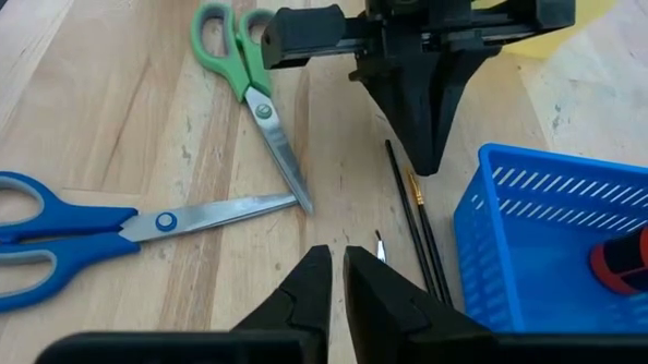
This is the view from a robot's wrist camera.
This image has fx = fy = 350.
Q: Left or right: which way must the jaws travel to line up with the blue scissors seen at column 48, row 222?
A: left
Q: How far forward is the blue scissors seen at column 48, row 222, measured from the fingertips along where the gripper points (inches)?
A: 2.5
